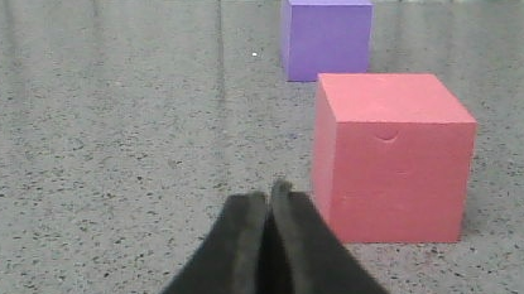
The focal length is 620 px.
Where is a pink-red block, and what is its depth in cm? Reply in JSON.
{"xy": [395, 136], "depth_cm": 25.9}
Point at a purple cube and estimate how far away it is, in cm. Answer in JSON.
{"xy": [325, 20], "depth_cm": 45.5}
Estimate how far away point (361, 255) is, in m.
0.271
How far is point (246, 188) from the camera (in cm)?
32.1
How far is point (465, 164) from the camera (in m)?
0.265
